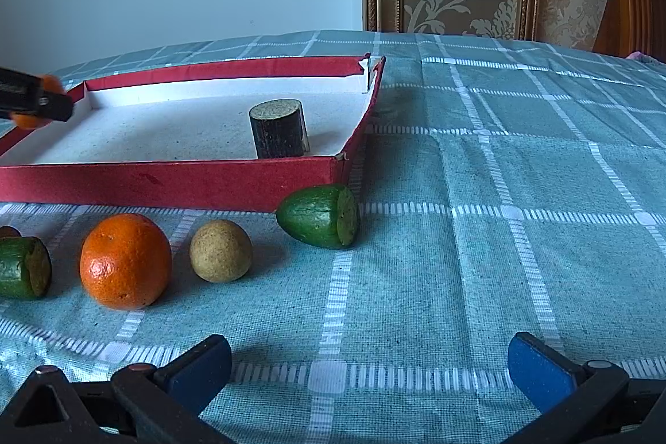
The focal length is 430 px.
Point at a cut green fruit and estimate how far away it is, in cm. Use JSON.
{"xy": [318, 216], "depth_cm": 19.4}
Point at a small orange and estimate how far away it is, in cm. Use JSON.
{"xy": [124, 265], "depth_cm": 15.6}
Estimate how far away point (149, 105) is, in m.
0.373
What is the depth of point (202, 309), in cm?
17.5
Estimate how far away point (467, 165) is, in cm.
27.3
